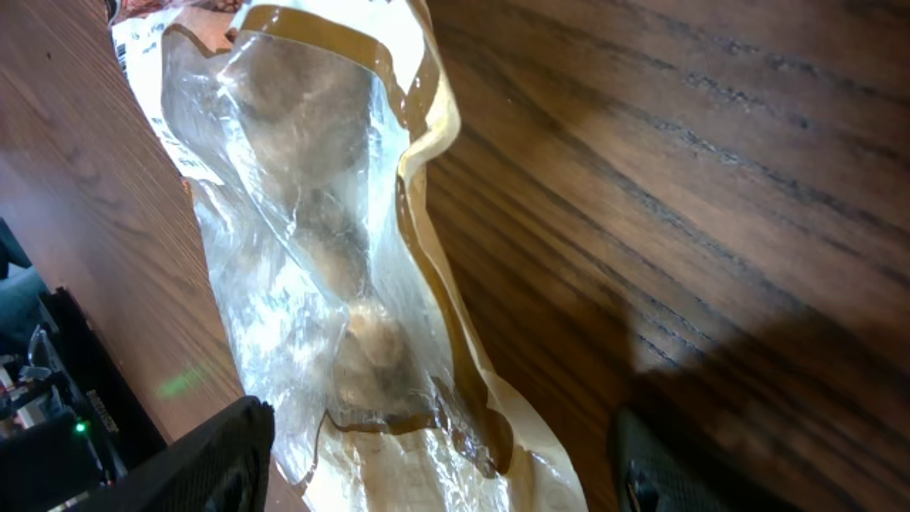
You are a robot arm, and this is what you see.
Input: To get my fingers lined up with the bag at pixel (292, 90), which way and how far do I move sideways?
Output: left: 3.1 centimeters
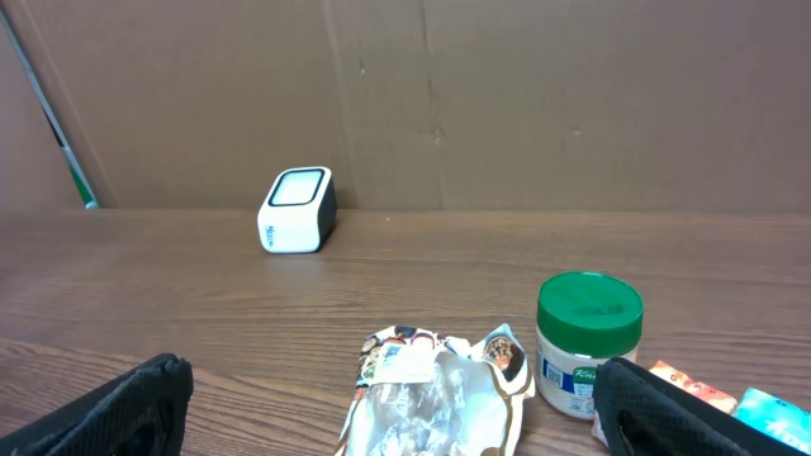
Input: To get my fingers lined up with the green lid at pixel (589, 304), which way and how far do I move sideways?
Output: right: 12.3 centimeters
